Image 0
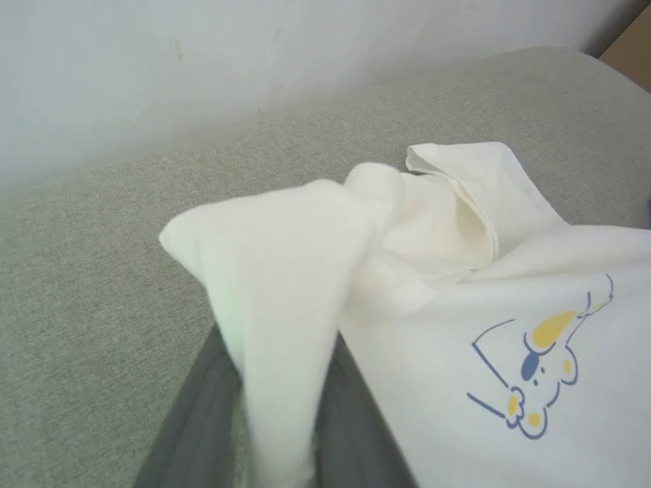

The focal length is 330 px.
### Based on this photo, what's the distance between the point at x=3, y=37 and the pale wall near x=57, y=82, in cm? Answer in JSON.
{"result_cm": 4.7}

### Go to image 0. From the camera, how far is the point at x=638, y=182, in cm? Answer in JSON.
{"result_cm": 33.1}

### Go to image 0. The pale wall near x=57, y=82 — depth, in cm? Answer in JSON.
{"result_cm": 24.2}

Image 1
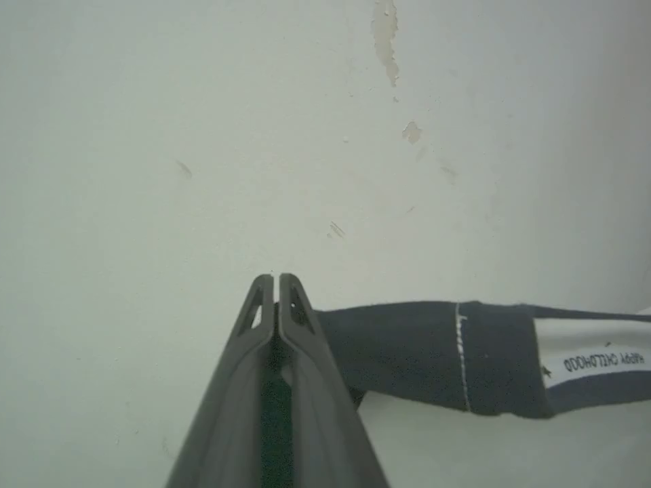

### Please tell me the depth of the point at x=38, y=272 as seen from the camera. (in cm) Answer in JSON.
{"result_cm": 17.9}

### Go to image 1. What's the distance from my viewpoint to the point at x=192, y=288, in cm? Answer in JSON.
{"result_cm": 20.3}

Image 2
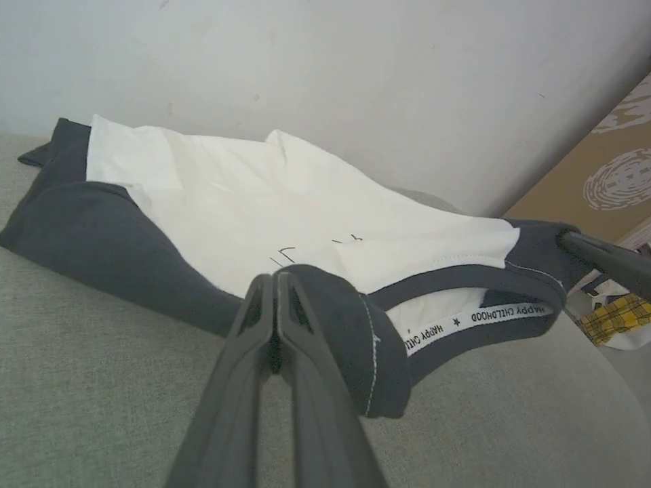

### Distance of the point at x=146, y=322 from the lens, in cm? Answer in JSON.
{"result_cm": 20.0}

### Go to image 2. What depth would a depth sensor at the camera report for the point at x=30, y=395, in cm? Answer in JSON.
{"result_cm": 14.9}

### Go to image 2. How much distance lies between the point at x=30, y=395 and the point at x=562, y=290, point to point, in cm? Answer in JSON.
{"result_cm": 30.1}

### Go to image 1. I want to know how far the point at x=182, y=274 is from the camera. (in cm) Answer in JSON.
{"result_cm": 20.0}

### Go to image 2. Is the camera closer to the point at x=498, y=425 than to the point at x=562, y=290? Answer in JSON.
{"result": false}

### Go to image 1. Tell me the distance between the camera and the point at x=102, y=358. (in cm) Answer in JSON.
{"result_cm": 19.3}

